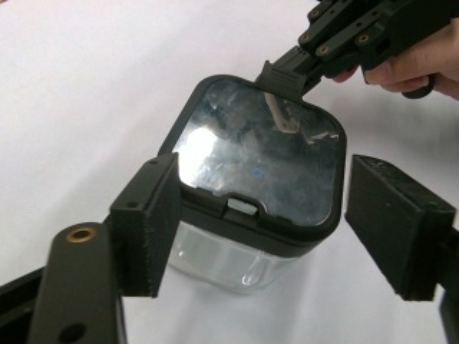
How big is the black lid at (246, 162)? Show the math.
True size ≈ 7.0 cm
Edges: (169, 134), (341, 198)
Size in pixels = √((341 - 169)² + (198 - 134)²) = 184 px
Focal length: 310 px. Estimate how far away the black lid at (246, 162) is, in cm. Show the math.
Depth = focal length × true size / size in pixels = 310 × 7.0 / 184 = 11.8 cm
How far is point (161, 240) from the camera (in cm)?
8.1
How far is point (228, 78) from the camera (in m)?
0.149
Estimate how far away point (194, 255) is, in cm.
16.6
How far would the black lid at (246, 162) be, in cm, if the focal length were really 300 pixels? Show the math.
Depth = focal length × true size / size in pixels = 300 × 7.0 / 184 = 11.4 cm
